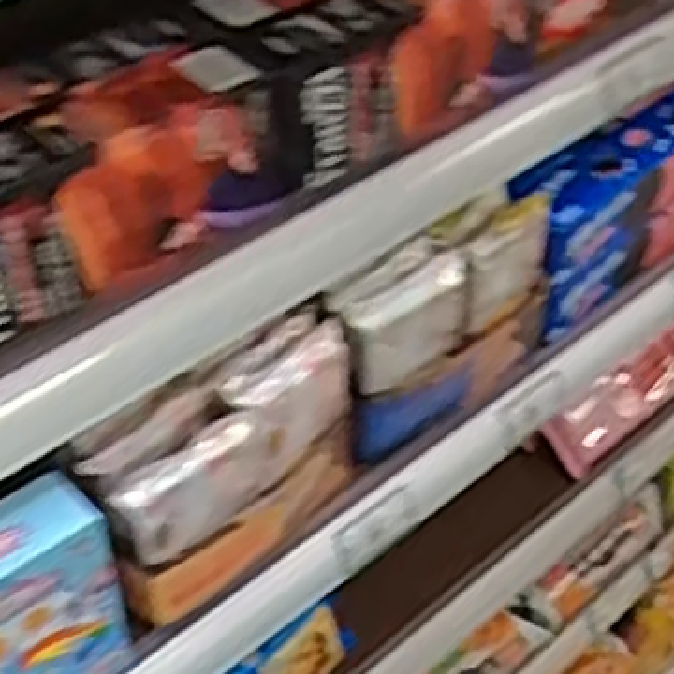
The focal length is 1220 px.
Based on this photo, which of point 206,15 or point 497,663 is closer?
point 206,15

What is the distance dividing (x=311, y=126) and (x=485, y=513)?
492 mm

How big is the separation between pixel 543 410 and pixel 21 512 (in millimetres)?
403

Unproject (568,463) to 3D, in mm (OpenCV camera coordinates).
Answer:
(205, 112, 1068)

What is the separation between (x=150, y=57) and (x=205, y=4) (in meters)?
0.054

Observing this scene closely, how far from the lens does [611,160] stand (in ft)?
2.823

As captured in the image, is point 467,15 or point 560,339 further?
point 560,339

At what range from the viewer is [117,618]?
651mm

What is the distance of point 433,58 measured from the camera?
68.2cm

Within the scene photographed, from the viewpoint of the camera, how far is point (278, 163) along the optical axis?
641 millimetres

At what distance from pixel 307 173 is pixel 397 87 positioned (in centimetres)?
7.0

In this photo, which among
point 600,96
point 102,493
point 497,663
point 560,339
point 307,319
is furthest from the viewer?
point 497,663

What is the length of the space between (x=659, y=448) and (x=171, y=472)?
0.612 m

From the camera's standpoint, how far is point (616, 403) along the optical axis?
3.585 ft

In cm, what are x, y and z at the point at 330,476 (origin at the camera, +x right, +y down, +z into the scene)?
(-0.4, 8.6, 75.2)

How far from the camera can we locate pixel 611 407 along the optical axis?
1089 millimetres

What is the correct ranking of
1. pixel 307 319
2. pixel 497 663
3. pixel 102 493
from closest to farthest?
pixel 102 493 → pixel 307 319 → pixel 497 663

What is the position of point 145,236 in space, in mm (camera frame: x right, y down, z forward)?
(-92, -48, 608)

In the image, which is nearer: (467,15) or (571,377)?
(467,15)

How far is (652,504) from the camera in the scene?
1294mm

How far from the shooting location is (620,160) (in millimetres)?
858

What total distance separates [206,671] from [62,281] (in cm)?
28.3

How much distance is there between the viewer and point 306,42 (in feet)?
2.070
